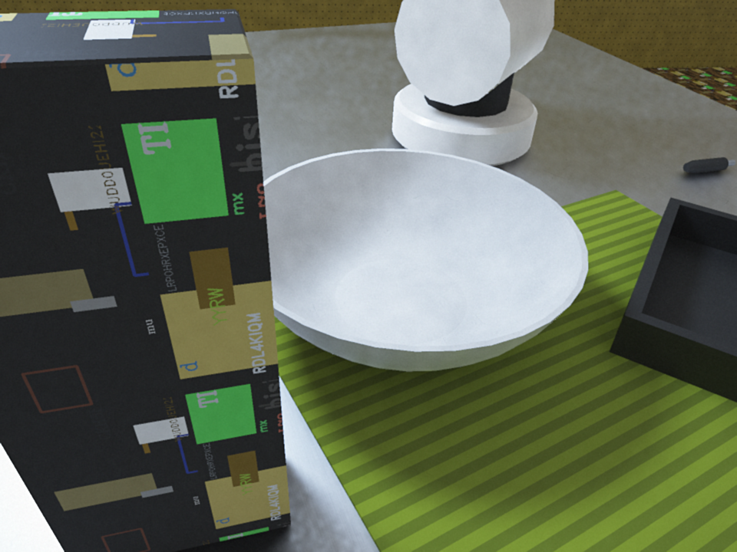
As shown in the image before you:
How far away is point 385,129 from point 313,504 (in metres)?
0.383

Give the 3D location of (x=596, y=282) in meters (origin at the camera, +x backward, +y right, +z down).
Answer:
(-0.363, 0.145, 0.004)

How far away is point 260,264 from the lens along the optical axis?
14.8 centimetres

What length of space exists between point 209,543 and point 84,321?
0.123 meters

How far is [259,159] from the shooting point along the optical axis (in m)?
0.130

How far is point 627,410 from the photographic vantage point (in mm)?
282

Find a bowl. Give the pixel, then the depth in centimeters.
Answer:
(417,257), 36.8 centimeters

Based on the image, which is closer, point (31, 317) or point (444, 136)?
point (31, 317)

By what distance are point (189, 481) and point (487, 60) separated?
14.28 inches

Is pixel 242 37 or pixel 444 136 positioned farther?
pixel 444 136

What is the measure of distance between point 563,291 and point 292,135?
31.8 cm

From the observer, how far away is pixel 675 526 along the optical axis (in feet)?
0.772

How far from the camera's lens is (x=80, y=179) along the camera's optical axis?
0.123 metres

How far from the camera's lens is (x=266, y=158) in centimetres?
48.3

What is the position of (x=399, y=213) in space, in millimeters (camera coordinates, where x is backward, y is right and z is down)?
(-381, 21, -42)

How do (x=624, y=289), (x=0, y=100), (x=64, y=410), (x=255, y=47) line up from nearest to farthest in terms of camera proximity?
(x=0, y=100) → (x=64, y=410) → (x=624, y=289) → (x=255, y=47)

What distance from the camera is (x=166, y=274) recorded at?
142 millimetres

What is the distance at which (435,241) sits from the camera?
1.226 feet
